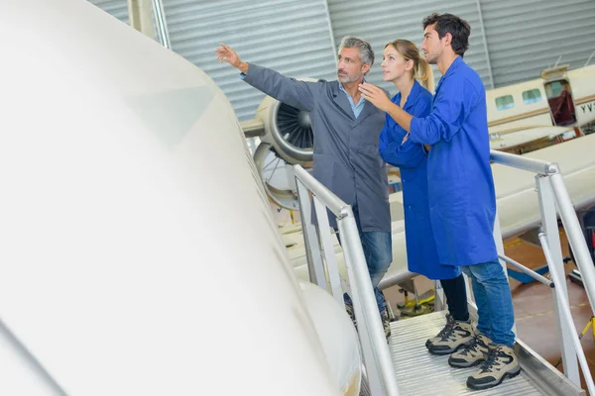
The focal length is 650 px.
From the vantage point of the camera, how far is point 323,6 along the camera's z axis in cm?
1487

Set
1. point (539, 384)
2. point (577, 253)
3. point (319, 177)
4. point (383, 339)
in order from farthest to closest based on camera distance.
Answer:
point (319, 177) → point (539, 384) → point (577, 253) → point (383, 339)

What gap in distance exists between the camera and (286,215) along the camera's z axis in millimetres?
12266

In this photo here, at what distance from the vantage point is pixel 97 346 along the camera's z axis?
0.69m

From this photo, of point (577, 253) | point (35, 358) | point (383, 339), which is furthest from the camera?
point (577, 253)

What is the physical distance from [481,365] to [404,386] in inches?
14.8

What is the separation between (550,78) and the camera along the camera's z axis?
12.6m

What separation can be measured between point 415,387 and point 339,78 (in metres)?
1.57

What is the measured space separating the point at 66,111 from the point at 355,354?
2.50 feet

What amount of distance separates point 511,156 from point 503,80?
1401cm

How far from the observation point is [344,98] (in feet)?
11.1

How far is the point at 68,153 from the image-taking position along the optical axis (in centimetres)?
80

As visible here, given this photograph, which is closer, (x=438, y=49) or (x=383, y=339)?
(x=383, y=339)

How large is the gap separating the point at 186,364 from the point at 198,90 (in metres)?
0.93

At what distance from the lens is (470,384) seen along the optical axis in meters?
2.79

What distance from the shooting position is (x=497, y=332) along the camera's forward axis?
2828 millimetres

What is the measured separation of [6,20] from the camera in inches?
35.8

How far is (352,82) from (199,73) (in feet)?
5.08

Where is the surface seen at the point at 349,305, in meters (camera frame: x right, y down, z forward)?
(0.30, 0.61, 3.68)

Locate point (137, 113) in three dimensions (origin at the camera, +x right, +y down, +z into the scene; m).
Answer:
(-0.24, -0.13, 0.98)

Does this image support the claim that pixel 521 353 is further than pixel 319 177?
No

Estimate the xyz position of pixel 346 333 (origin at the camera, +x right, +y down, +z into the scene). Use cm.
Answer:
(10, 28, 133)

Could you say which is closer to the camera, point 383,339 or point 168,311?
point 168,311
